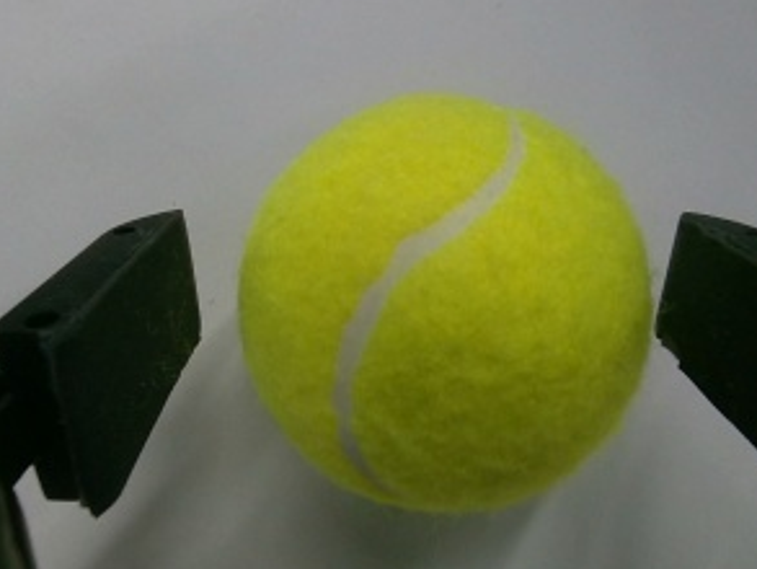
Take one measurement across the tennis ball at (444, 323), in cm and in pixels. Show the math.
Physical size ~ 5.6 cm
Edge pixels: (444, 96), (444, 510)
Size in the image = 510 - 96 = 414 px
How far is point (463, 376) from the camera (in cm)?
6.5
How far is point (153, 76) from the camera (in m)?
0.15
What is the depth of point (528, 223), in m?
0.07
